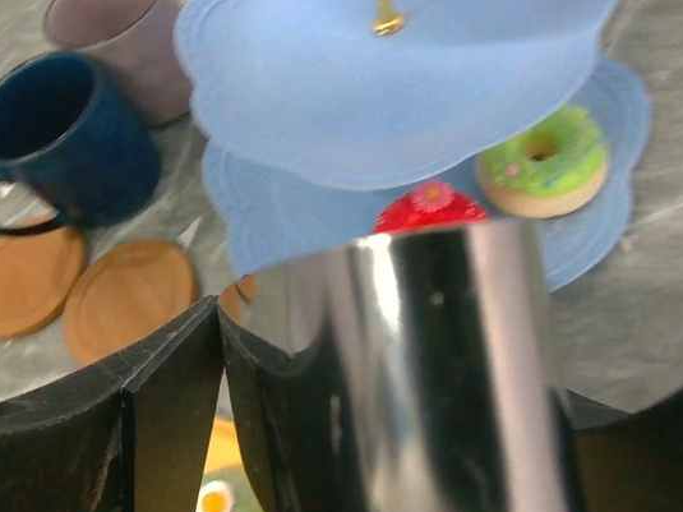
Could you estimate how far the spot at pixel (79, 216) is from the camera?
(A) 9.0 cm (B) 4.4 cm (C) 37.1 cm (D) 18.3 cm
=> C
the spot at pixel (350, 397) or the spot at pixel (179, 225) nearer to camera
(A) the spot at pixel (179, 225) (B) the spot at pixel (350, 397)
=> B
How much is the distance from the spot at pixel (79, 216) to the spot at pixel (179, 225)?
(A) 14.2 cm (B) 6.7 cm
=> B
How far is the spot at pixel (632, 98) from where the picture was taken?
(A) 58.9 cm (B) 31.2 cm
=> B
